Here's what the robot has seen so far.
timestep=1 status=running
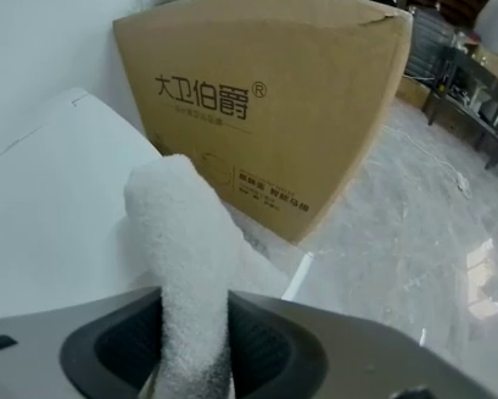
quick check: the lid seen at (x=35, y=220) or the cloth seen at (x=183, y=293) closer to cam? The cloth.
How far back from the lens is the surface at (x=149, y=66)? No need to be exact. 438 millimeters.
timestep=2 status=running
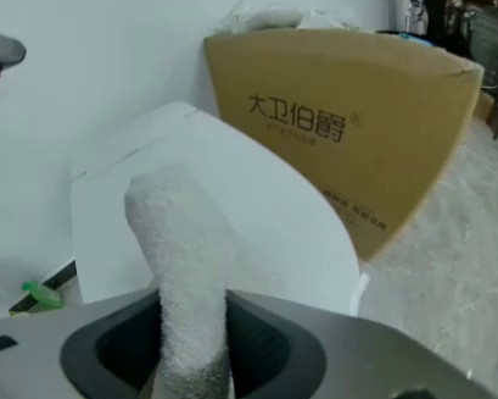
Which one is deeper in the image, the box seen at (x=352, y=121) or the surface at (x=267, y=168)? The box seen at (x=352, y=121).
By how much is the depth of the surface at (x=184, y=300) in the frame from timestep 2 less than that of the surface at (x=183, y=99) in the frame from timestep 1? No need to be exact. 383 millimeters.
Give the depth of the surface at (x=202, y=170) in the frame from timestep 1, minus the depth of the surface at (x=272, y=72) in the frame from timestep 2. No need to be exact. 182 millimeters.
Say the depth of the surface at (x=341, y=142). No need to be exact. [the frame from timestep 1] 348 millimeters.
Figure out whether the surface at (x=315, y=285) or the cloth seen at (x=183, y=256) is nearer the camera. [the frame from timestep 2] The cloth seen at (x=183, y=256).
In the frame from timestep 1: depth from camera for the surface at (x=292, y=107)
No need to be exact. 349 millimeters.
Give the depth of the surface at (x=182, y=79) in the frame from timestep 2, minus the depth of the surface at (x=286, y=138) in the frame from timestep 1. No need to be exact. 201 millimeters.
